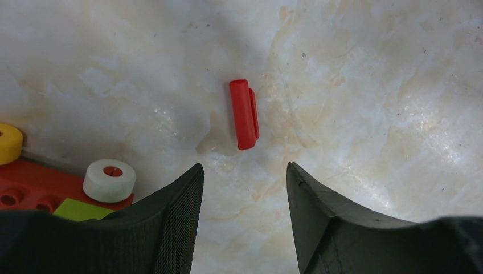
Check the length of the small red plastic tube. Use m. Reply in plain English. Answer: The physical length of the small red plastic tube comes to roughly 0.04 m.
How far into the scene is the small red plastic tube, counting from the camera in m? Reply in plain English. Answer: The small red plastic tube is at a depth of 0.14 m.
